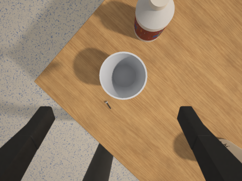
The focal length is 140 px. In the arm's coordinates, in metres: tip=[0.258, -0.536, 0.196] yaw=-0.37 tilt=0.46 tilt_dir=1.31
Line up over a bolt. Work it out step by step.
Bolt: pixel (108, 105)
Spot straight below the gripper: (124, 88)
Gap right in the picture ≈ -0.042 m
Gap up in the picture ≈ -0.043 m
Picture right, in the arm's axes = (cos(yaw), sin(yaw)) = (cos(-0.37), sin(-0.37)) = (0.932, -0.362)
Picture up, in the arm's axes = (-sin(yaw), cos(yaw)) = (0.362, 0.932)
Move = gap right * picture right + gap up * picture up = -0.042 * (0.932, -0.362) + (-0.043) * (0.362, 0.932) = (-0.055, -0.025) m
Target = tip + move = (0.258, -0.536) + (-0.055, -0.025) = (0.203, -0.561) m
Distance to move = sqrt((-0.055)^2 + (-0.025)^2) = 0.060 m
Lined up already (within 0.02 m)? 0.060 >= 0.02, so no
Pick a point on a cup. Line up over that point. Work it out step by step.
Cup: pixel (123, 75)
Spot straight below the gripper: (124, 88)
Gap right in the picture ≈ -0.004 m
Gap up in the picture ≈ 0.032 m
Picture right, in the arm's axes = (cos(yaw), sin(yaw)) = (cos(-0.37), sin(-0.37)) = (0.932, -0.362)
Picture up, in the arm's axes = (-sin(yaw), cos(yaw)) = (0.362, 0.932)
Move = gap right * picture right + gap up * picture up = -0.004 * (0.932, -0.362) + 0.032 * (0.362, 0.932) = (0.008, 0.031) m
Target = tip + move = (0.258, -0.536) + (0.008, 0.031) = (0.266, -0.505) m
Distance to move = sqrt(0.008^2 + 0.031^2) = 0.032 m
Lined up already (within 0.02 m)? 0.032 >= 0.02, so no
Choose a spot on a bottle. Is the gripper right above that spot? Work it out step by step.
Bottle: pixel (152, 18)
Spot straight below the gripper: (124, 88)
Gap right in the picture ≈ 0.048 m
Gap up in the picture ≈ 0.126 m
Picture right, in the arm's axes = (cos(yaw), sin(yaw)) = (cos(-0.37), sin(-0.37)) = (0.932, -0.362)
Picture up, in the arm's axes = (-sin(yaw), cos(yaw)) = (0.362, 0.932)
Move = gap right * picture right + gap up * picture up = 0.048 * (0.932, -0.362) + 0.126 * (0.362, 0.932) = (0.090, 0.100) m
Target = tip + move = (0.258, -0.536) + (0.090, 0.100) = (0.348, -0.436) m
Distance to move = sqrt(0.090^2 + 0.100^2) = 0.135 m
Lined up (within 0.02 m)? 0.135 >= 0.02, so no
